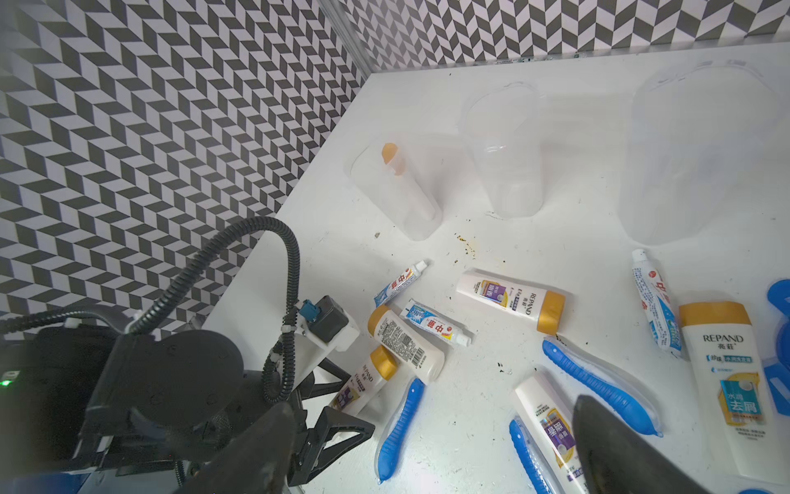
Are my fingertips within 12 cm of the gold cap at (383, 362)? Return a boolean.
Answer:
false
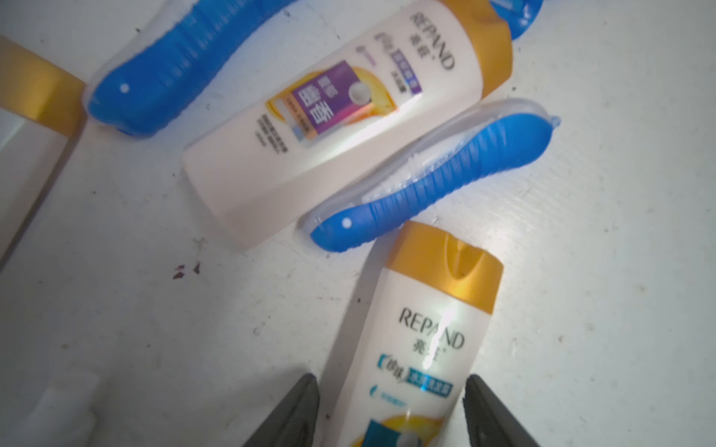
Are my fingertips within 10 cm of the gold cap at (442, 266)? Return a boolean.
Answer:
true
